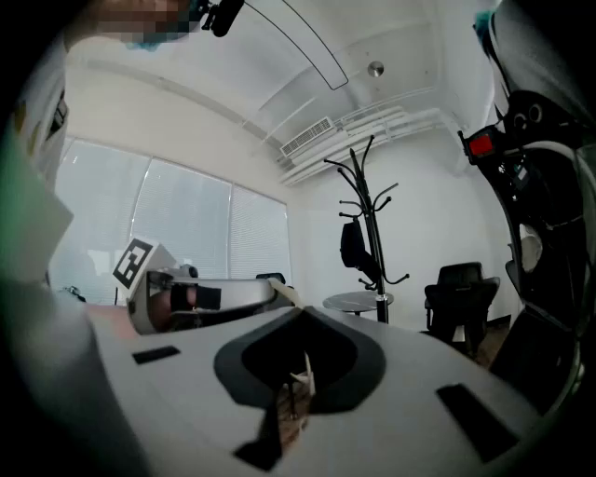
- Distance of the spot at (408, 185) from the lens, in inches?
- It's 64.0 in away.
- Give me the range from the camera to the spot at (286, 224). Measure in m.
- I'd estimate 2.551 m.
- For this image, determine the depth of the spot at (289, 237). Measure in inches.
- It's roughly 99.5 in from the lens.
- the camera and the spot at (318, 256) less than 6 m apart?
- yes
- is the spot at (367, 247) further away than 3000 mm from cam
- no
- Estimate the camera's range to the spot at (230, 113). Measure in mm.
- Estimated at 1816 mm.
